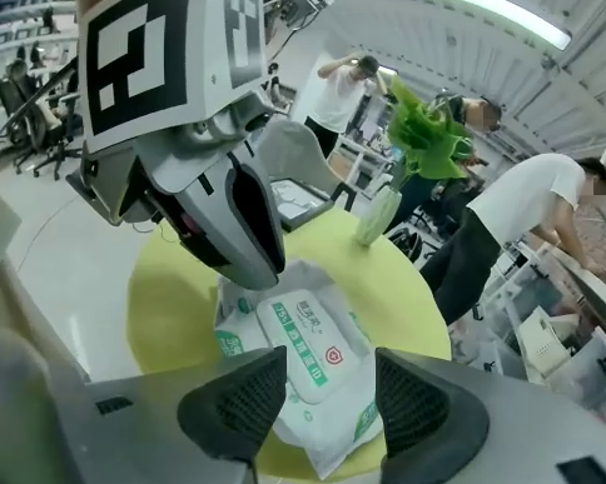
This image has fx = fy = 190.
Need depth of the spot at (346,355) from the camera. Depth: 14.9 cm.
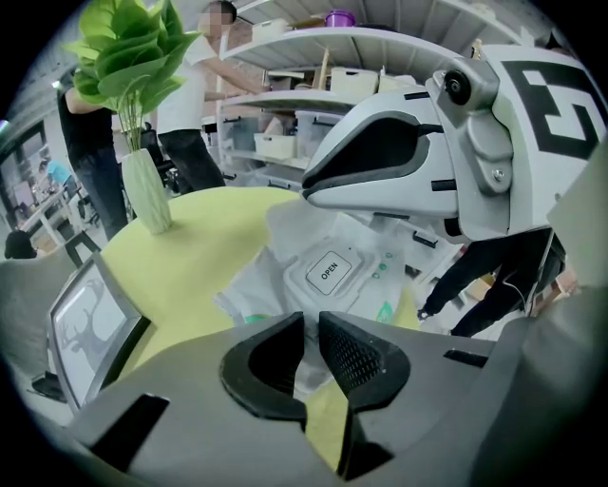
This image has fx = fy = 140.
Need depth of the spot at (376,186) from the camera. Depth: 7.8 cm.
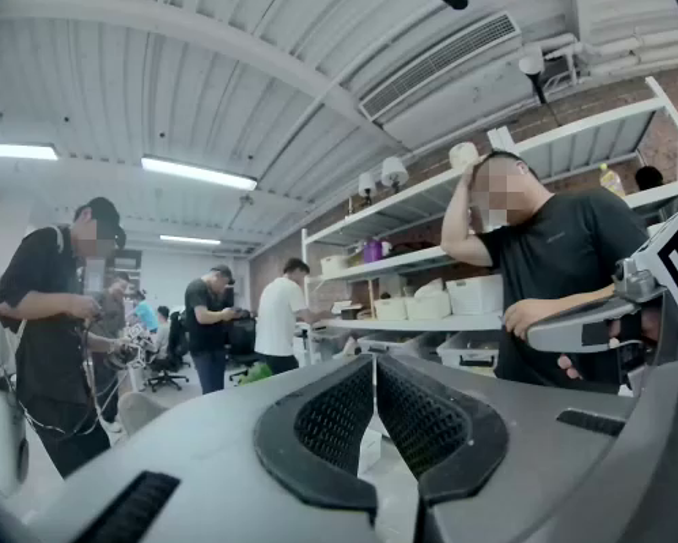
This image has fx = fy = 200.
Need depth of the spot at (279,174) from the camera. Depth: 265.8 cm.
